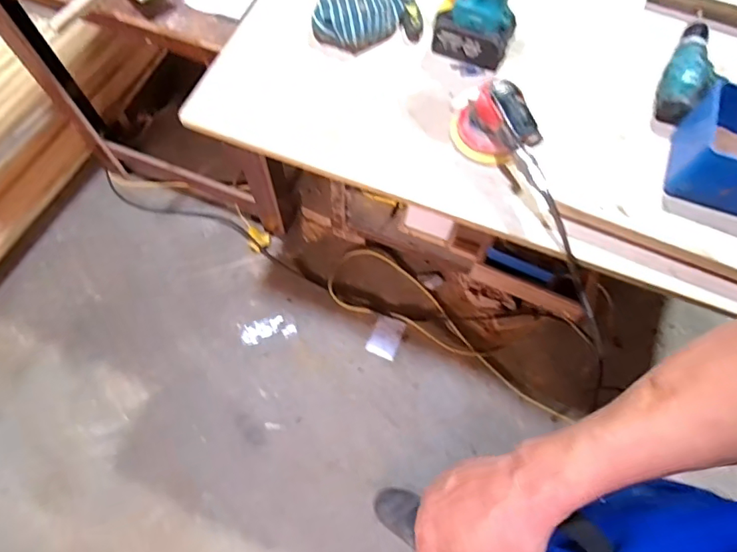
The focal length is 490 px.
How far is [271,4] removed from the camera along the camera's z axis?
817 millimetres

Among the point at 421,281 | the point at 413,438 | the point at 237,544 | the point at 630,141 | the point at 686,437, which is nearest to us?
the point at 686,437

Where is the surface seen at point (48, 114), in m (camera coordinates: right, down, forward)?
(-0.914, -0.461, 1.348)

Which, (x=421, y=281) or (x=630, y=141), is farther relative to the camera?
(x=421, y=281)

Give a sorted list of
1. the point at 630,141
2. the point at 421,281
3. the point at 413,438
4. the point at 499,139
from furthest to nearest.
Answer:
1. the point at 421,281
2. the point at 413,438
3. the point at 630,141
4. the point at 499,139

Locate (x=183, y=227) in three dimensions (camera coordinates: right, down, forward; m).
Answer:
(-0.580, -0.154, 1.510)

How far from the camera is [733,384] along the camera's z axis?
0.295m

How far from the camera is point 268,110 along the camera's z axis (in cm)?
76.7

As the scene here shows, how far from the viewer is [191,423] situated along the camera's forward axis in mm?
1303

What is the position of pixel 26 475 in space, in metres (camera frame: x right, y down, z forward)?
(-0.849, 0.495, 1.196)

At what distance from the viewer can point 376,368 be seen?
54.63 inches

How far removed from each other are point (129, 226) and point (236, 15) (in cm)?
89.8

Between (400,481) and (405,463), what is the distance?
4.4 centimetres

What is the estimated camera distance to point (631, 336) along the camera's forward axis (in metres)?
1.456

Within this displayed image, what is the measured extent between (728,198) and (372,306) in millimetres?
921

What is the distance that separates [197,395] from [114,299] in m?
0.394

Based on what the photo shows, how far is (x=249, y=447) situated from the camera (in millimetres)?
1290

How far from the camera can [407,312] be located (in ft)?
4.741

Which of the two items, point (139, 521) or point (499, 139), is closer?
point (499, 139)

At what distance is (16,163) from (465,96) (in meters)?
1.273

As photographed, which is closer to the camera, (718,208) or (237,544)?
(718,208)

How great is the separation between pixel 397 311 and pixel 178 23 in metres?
0.926

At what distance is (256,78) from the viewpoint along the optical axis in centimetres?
77.6
